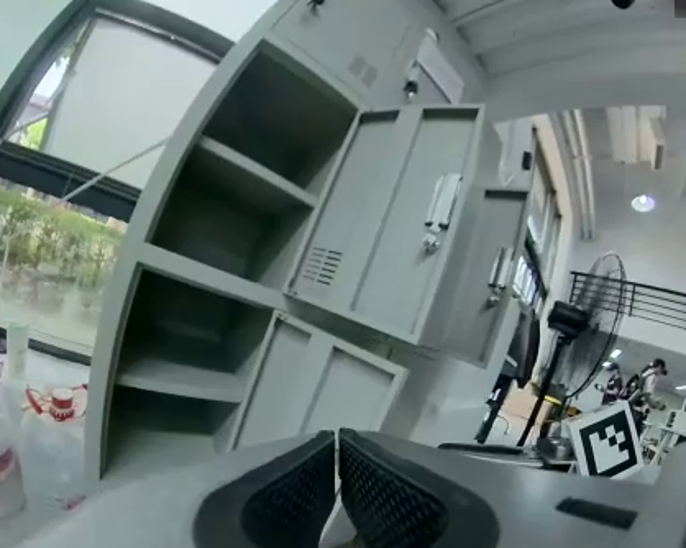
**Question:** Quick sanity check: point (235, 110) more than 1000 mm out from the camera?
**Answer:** No.

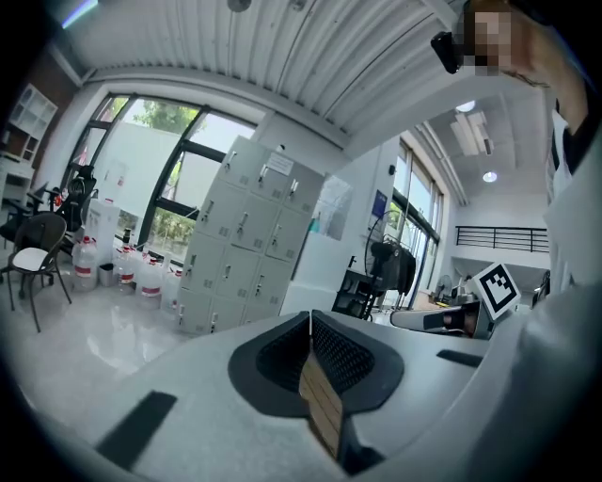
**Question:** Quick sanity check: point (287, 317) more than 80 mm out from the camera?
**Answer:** Yes.

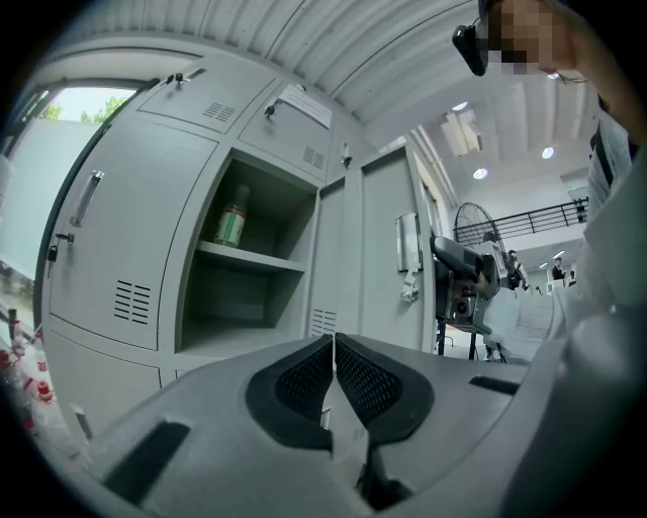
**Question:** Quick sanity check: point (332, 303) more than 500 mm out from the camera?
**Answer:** No.

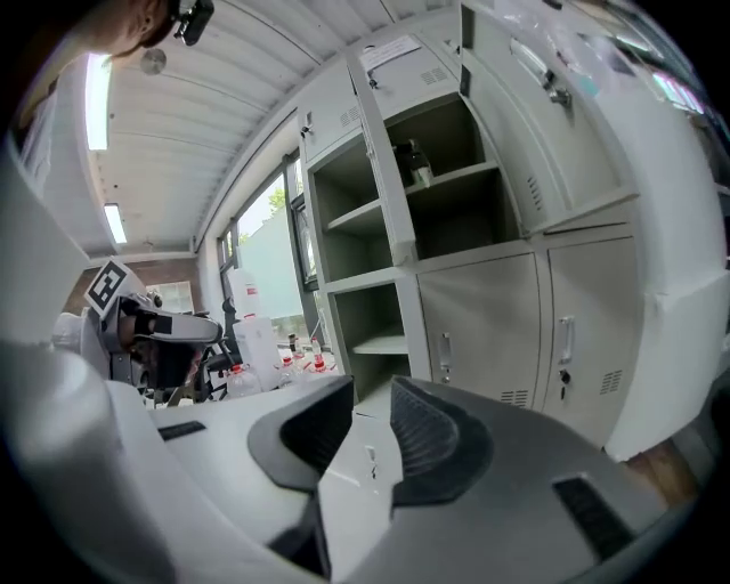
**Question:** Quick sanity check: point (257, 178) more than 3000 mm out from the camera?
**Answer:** No.

